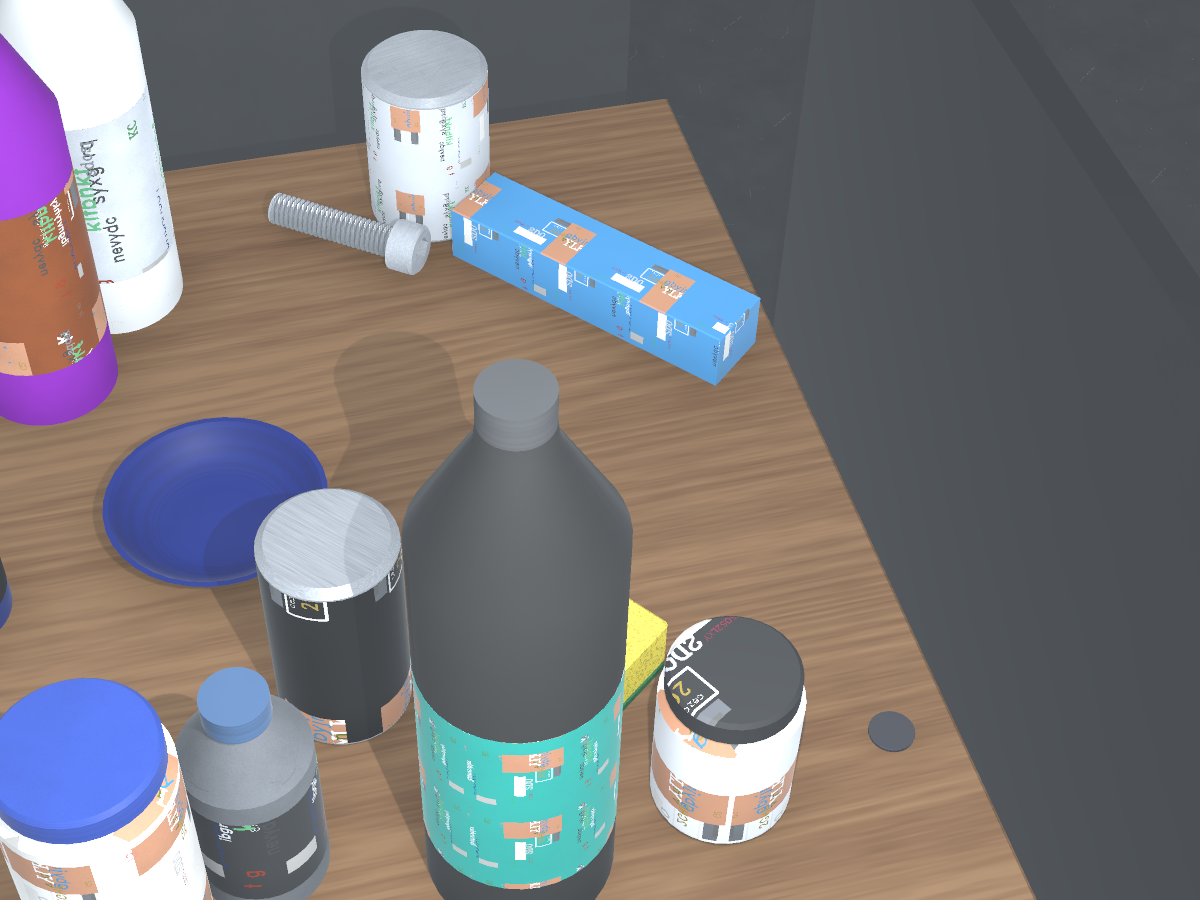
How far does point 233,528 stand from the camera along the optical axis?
1.026 meters

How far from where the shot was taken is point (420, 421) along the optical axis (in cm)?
108.7

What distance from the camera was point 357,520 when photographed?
879 mm

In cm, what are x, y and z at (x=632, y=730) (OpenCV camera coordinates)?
(1.6, 13.8, 95.2)

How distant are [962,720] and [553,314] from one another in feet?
1.241

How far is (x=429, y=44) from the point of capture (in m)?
1.140

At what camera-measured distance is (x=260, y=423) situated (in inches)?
41.45

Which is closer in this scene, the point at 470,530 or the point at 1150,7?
the point at 470,530

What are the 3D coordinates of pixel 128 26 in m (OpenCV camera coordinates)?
(-0.247, -0.222, 1.010)

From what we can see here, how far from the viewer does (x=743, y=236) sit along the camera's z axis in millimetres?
2153

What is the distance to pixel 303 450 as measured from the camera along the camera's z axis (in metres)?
1.041

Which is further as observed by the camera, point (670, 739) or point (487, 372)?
point (670, 739)

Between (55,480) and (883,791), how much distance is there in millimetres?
473

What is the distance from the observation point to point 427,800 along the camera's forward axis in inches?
33.03

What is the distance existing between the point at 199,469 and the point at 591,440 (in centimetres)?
21.6

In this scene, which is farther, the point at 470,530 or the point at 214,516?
the point at 214,516

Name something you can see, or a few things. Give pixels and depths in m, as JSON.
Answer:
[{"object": "can", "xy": [425, 127], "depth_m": 1.116}, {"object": "bowl", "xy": [204, 498], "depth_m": 1.040}]

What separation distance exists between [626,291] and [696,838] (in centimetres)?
34.2
